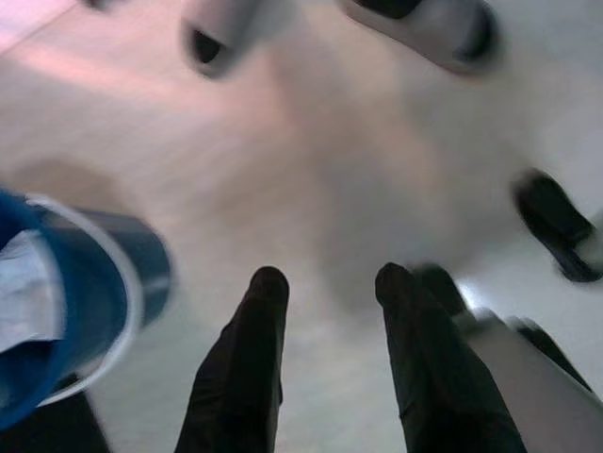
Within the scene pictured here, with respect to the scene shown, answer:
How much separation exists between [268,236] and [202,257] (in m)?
0.112

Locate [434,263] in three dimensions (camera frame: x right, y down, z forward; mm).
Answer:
(193, 54, 563)

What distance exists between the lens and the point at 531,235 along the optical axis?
556 millimetres

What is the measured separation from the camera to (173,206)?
60.6 centimetres

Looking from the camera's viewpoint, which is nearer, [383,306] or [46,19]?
[383,306]

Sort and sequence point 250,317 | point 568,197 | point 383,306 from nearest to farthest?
1. point 250,317
2. point 383,306
3. point 568,197

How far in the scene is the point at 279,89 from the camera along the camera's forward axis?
57.2 centimetres

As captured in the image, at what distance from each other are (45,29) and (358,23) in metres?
0.508

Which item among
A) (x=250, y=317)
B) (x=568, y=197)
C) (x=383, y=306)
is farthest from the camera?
(x=568, y=197)

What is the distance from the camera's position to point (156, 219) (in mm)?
610

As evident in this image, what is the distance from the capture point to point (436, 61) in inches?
20.83

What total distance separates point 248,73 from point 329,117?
0.460 feet

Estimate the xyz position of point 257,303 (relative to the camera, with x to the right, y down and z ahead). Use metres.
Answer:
(-0.009, 0.016, 0.080)

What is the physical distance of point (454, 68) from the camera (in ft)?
1.725

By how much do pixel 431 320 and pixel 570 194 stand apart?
23.70 inches

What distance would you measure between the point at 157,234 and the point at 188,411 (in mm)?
585

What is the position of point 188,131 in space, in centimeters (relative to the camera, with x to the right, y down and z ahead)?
(-17.5, -14.7, 59.5)

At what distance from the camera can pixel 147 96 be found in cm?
60.3

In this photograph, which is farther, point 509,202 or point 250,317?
point 509,202

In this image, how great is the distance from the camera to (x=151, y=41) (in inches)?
23.49

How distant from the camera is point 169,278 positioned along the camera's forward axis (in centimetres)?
60.3

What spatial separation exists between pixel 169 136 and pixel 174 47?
0.135 meters

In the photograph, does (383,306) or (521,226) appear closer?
(383,306)
